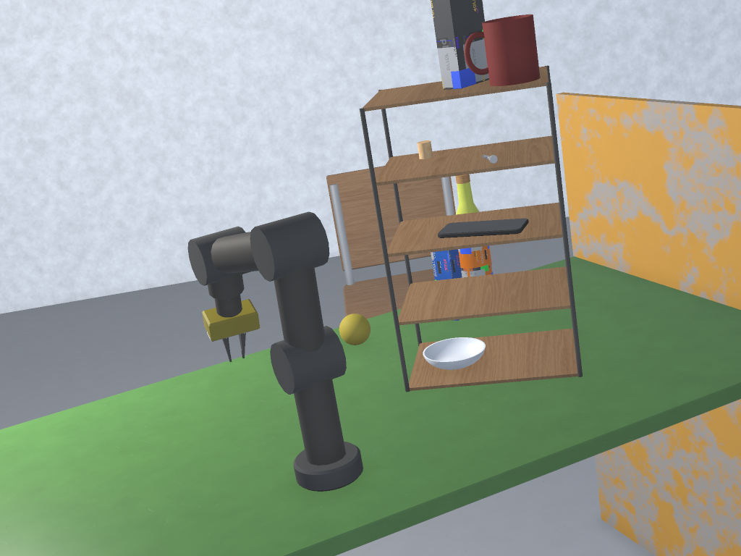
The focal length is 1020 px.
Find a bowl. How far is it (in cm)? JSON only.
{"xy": [454, 352], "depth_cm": 199.4}
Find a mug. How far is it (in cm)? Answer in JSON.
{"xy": [507, 51], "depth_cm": 169.5}
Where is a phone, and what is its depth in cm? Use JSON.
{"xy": [483, 228], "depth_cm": 183.8}
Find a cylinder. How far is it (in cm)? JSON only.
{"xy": [425, 150], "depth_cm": 189.9}
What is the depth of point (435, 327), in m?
2.19
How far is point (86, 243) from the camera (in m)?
5.58
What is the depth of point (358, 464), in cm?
159.1
